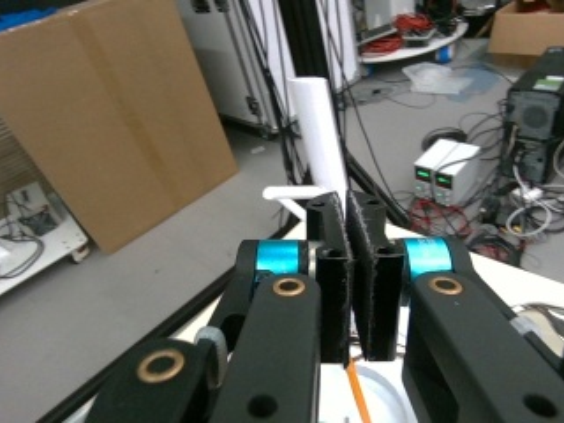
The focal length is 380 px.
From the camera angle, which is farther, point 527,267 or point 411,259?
point 527,267

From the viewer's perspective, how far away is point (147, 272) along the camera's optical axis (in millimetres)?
1539

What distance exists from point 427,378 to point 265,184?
68.99 inches

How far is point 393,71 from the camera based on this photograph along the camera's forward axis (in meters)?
2.50

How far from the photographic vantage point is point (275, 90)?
3.373 ft

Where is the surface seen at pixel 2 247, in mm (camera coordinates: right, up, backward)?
(-1197, -155, -1705)

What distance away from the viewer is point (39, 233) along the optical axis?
179.0 cm

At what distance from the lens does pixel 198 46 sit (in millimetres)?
2027

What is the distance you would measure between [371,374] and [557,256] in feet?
3.56

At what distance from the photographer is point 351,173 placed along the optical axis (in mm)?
1336

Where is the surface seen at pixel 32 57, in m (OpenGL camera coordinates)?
(-0.807, 0.501, -1.281)

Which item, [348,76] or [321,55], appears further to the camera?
[348,76]

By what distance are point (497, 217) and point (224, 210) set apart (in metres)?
1.10

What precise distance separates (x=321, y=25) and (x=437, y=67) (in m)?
1.51

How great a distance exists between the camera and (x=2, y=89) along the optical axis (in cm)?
126.7

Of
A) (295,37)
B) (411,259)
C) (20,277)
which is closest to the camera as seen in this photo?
(411,259)

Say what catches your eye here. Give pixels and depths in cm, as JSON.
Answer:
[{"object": "post", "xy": [318, 133], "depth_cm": 21.3}]

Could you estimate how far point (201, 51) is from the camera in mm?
2040
